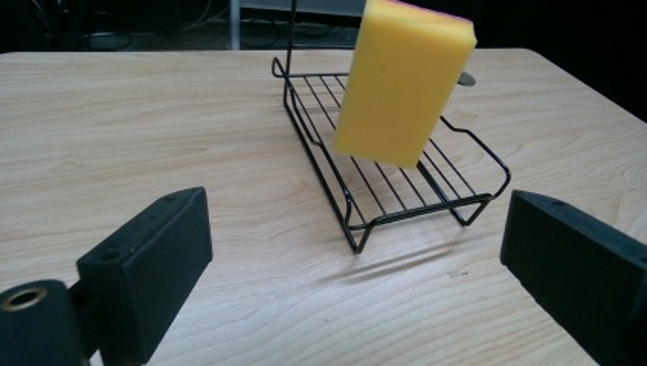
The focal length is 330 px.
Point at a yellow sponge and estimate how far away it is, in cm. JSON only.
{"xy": [417, 41], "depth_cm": 19.9}
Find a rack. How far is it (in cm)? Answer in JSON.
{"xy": [380, 194], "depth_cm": 29.5}
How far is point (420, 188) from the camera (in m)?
0.31
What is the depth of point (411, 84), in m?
0.22
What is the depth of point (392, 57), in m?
0.21
